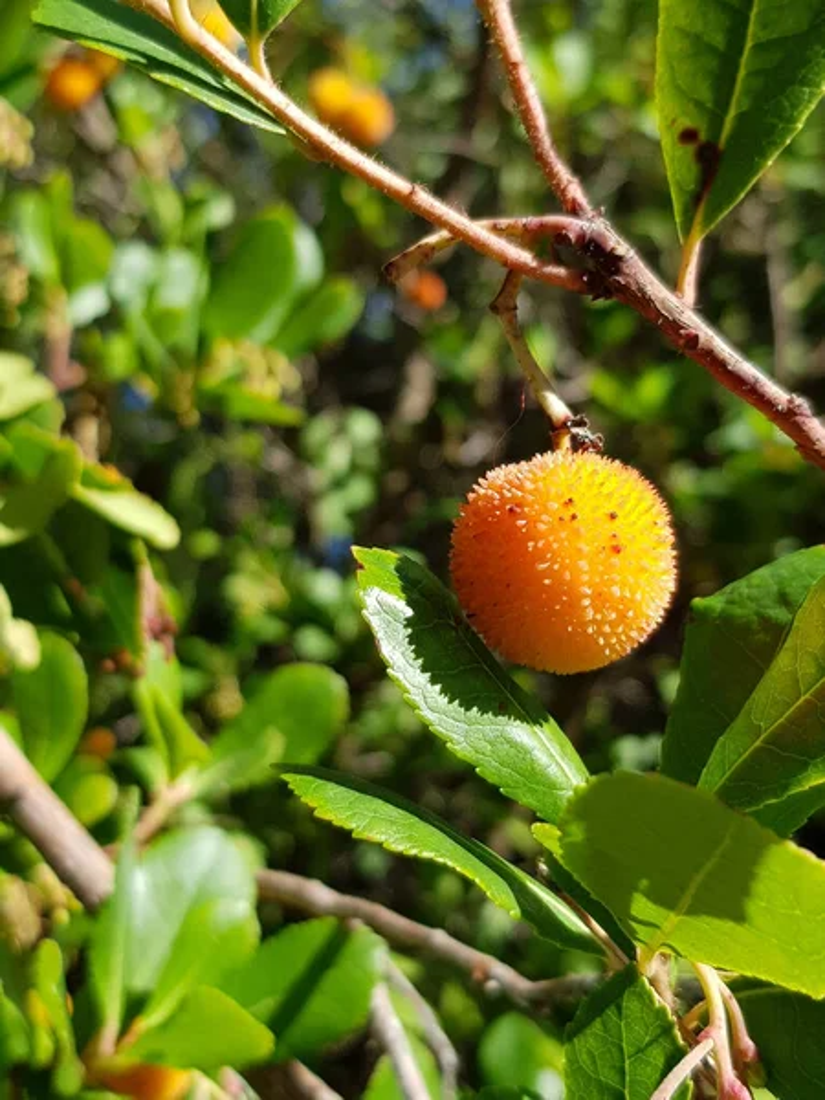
[request] i need the depth for the fruit stem located at (527, 354)
[reply] 16.9 centimetres
[request] What is the Euclidean distance between the fruit stem located at (527, 354) and the green leaf located at (439, 849)?
[reply] 4.8 centimetres
[request] Tell me the distance between the orange fruit in background located at (563, 560) and the point at (726, 72).
[reply] 4.9 centimetres
[request] distance camera the orange fruit in background located at (563, 560)
[reply] 17.7 centimetres
[request] So how far away from us is the green leaf located at (439, 849) in this picture?
[reply] 15.1 centimetres
[request] How far into the scene is the point at (618, 618), counting from the camera?
[reply] 17.6 centimetres
[request] Range to the point at (726, 72)?
[reply] 16.9 centimetres
[request] Give me the range from the camera to the point at (514, 741).
[reply] 16.7 centimetres
